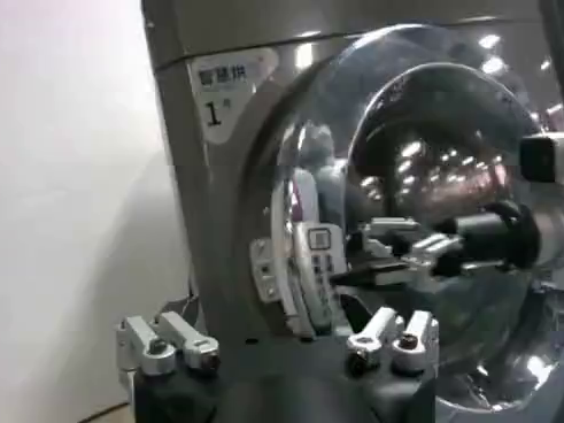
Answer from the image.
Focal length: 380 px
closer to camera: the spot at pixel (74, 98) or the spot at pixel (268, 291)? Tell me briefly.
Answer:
Should be the spot at pixel (268, 291).
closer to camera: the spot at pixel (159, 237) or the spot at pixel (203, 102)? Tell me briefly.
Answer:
Should be the spot at pixel (203, 102).
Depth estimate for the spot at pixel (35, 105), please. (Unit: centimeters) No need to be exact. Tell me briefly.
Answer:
Maybe 113 centimetres.
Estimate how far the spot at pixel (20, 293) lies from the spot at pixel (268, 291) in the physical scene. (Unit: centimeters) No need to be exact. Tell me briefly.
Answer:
95 centimetres or so.
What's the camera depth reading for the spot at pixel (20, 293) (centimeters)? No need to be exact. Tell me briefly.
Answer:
Estimated at 106 centimetres.
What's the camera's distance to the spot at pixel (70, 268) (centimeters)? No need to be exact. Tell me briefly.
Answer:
About 111 centimetres from the camera.
